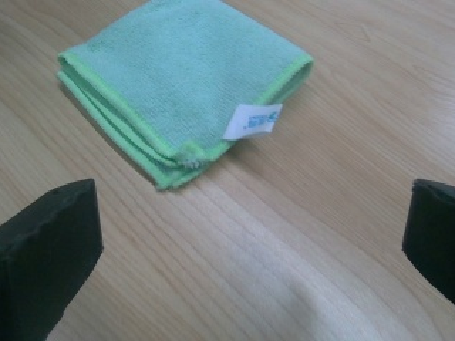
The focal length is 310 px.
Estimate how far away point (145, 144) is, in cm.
17.8
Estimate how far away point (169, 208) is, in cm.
16.9
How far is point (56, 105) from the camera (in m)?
0.20
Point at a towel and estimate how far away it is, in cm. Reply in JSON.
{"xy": [185, 60], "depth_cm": 20.0}
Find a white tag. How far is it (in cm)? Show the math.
Position in the image: (255, 117)
Endpoints: (229, 122), (275, 122)
Size in the image = 275 - 229 = 46 px
Real size ≈ 2.6 cm
Distance = focal length * real size / size in the image = 310 * 2.6 / 46 = 17.5 cm
